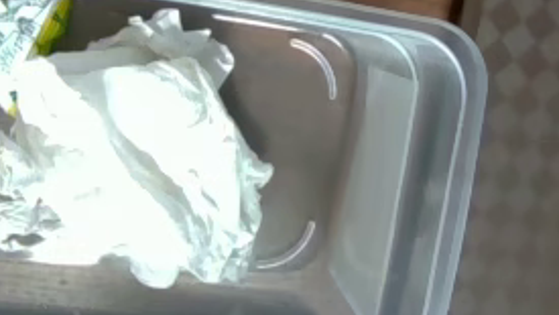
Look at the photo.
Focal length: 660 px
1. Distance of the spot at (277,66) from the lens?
27.4 cm.
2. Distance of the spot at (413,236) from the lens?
21.4 cm.
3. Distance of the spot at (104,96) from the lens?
20.8 cm.
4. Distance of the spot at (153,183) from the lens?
22.2 cm.
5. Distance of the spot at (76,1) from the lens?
25.2 cm.
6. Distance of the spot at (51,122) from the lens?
20.1 cm.
